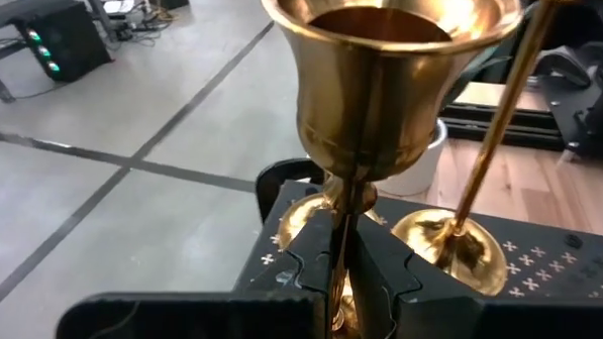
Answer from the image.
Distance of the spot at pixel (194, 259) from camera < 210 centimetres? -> yep
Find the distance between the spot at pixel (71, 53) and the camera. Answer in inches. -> 98.1 inches.
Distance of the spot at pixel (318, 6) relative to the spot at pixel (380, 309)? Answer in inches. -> Around 3.0 inches, point to point.
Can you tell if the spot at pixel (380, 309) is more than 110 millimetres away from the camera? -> nope
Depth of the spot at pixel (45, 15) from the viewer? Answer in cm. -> The camera is 228.9 centimetres from the spot at pixel (45, 15).
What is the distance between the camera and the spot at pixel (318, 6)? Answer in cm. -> I'd estimate 8.7 centimetres.
